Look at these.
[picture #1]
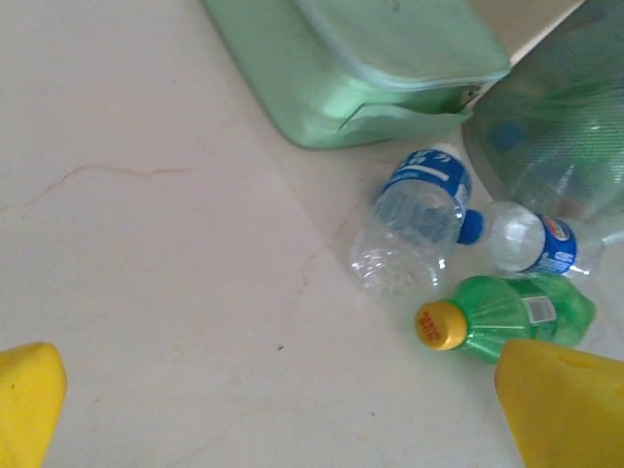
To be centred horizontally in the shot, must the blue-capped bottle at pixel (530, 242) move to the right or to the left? Left
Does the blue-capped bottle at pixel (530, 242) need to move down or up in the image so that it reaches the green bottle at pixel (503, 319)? Down
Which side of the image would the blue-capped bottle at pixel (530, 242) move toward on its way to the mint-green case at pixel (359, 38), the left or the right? Left
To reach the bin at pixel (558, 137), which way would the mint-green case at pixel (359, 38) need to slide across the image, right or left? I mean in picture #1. Right
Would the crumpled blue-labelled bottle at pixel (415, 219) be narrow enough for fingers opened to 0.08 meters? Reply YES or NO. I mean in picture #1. YES
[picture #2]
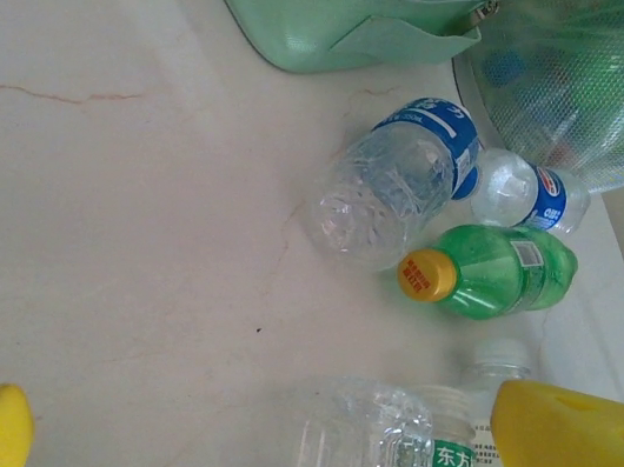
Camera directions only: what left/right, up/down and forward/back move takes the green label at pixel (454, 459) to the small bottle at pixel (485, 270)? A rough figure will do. 0.04 meters to the right; 0.09 meters up; 0.05 meters forward
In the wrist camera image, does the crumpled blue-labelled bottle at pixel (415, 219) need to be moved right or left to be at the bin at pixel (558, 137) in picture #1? Right
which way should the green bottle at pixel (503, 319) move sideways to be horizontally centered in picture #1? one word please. Left
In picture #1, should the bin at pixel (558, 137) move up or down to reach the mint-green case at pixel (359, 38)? Up
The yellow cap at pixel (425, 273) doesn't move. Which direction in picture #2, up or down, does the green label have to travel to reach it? Up
